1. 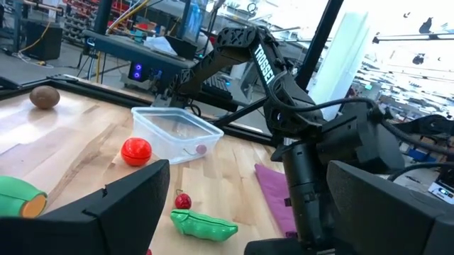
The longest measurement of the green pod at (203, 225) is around 9.1 centimeters.
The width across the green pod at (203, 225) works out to 3.3 centimeters.
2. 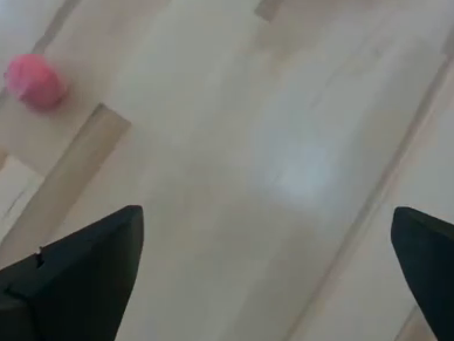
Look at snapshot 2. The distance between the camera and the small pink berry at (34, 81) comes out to 20.8 centimeters.
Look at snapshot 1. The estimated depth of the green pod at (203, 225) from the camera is 31.6 centimeters.
